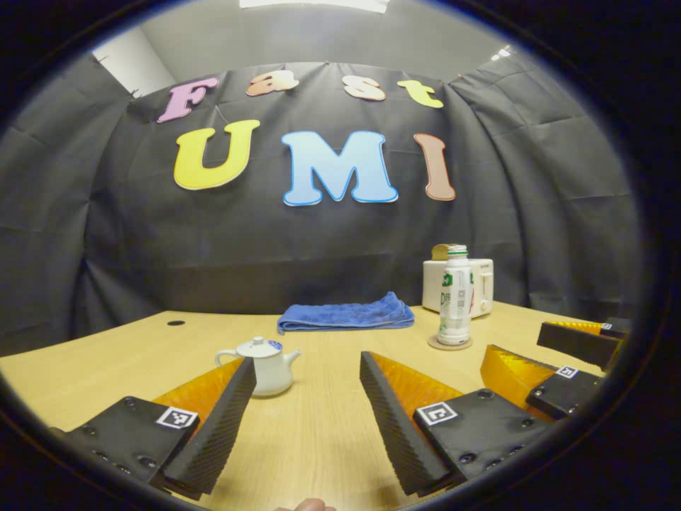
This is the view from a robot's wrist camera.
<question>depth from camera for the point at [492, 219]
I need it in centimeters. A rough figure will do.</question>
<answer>81 cm</answer>
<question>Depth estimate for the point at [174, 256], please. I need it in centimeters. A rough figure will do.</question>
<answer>63 cm</answer>
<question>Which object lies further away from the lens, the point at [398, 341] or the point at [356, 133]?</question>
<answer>the point at [356, 133]</answer>
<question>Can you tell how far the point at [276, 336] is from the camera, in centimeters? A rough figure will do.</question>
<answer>49 cm</answer>
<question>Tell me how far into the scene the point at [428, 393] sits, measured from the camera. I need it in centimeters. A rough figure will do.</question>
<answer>9 cm</answer>
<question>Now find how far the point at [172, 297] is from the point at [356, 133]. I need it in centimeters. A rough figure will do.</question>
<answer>97 cm</answer>
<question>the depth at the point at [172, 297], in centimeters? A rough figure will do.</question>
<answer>63 cm</answer>
